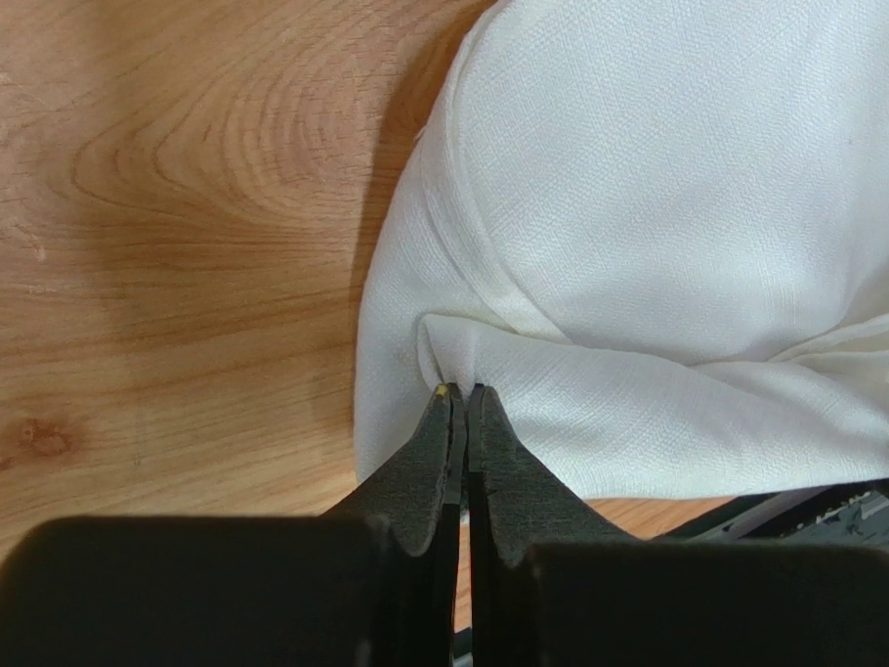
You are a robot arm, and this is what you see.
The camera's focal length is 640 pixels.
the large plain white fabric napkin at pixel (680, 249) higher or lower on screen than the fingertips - Higher.
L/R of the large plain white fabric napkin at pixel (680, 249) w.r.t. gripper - Right.
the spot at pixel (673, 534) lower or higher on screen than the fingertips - Lower.
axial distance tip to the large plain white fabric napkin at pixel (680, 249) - 5.4 cm.
